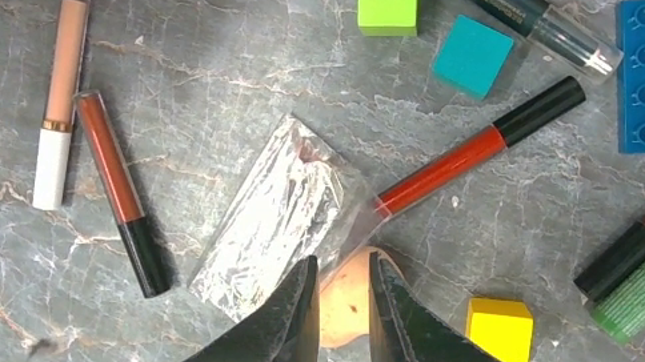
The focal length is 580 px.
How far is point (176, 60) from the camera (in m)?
0.28
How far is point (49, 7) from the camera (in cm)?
28.1
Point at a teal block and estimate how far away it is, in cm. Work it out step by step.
Position in the image: (475, 51)
Edges: (457, 86), (486, 27)
Apparent size = sqrt((486 - 457)^2 + (86 - 27)^2) = 66 px
Real size: about 2.6 cm
Distance from the camera = focal length * real size / apparent size = 580 * 2.6 / 66 = 22.8 cm
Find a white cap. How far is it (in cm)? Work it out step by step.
Position in the image: (51, 167)
Edges: (45, 210), (56, 131)
Apparent size = sqrt((56 - 45)^2 + (210 - 131)^2) = 80 px
Real size: about 4.0 cm
Distance from the camera = focal length * real size / apparent size = 580 * 4.0 / 80 = 29.0 cm
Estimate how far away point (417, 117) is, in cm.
26.2
